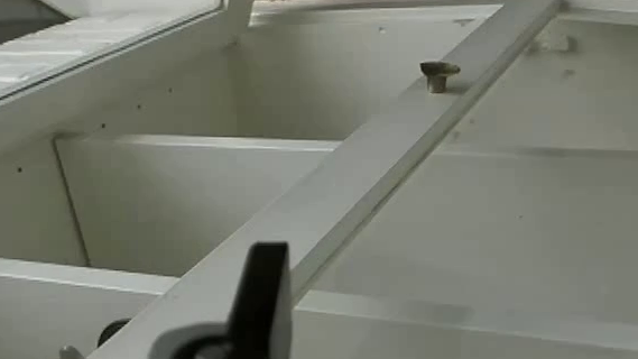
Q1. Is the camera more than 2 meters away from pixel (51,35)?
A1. no

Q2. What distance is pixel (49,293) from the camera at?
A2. 0.70 meters

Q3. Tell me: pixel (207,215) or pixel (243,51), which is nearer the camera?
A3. pixel (207,215)

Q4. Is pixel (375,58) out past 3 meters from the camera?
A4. no

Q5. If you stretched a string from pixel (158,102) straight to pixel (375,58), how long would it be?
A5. 0.34 meters

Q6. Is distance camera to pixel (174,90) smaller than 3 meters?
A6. yes

